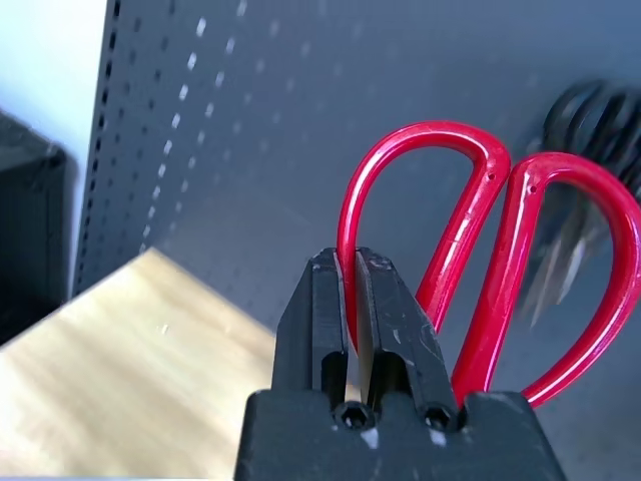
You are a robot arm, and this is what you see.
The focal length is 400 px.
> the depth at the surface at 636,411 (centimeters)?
27.7
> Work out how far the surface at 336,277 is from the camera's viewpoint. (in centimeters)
10.4
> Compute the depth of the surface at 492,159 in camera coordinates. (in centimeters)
11.0
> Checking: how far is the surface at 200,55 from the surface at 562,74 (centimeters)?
22.2
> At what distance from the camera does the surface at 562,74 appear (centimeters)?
20.4
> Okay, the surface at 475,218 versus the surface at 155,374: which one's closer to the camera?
surface at 475,218
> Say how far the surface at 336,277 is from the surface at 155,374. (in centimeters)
24.8
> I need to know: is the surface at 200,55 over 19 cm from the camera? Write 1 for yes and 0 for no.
1
